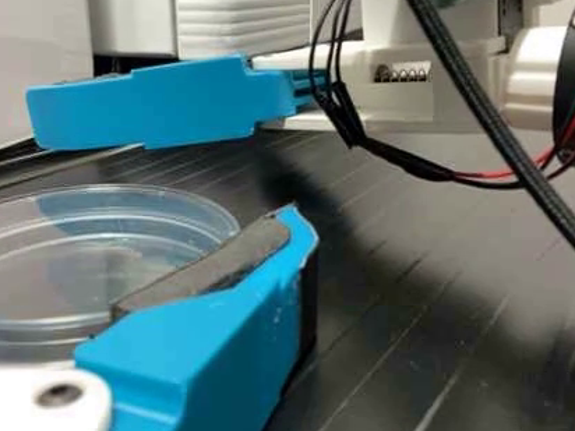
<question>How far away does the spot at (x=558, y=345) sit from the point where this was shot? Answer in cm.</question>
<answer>Maybe 17.9 centimetres.</answer>
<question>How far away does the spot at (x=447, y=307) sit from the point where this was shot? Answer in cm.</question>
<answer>Maybe 19.6 centimetres.</answer>
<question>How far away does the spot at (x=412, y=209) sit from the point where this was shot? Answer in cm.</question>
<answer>Maybe 27.3 centimetres.</answer>
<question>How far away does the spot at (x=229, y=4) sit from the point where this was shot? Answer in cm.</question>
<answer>Maybe 38.4 centimetres.</answer>
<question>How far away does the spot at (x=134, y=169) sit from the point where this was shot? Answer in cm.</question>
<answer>Maybe 32.4 centimetres.</answer>
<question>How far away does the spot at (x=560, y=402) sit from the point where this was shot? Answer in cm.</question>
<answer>Maybe 15.6 centimetres.</answer>
